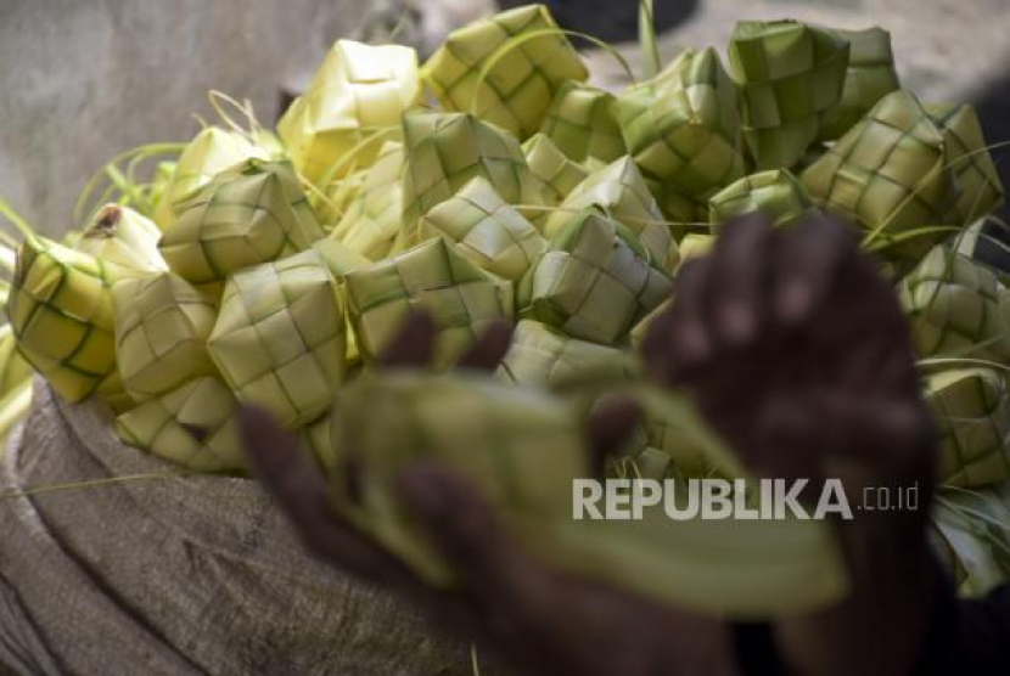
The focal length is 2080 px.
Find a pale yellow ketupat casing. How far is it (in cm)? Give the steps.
Pixel: (349, 108)
Edges: (296, 168), (404, 48)
Span in pixels = √((404 - 296)² + (168 - 48)²) = 161 px
True span ≈ 7.8 cm
Distance from the camera = focal length × true span / span in pixels = 2080 × 7.8 / 161 = 100.8 cm
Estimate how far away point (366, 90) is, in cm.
99.6
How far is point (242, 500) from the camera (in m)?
0.795
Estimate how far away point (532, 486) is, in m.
0.466
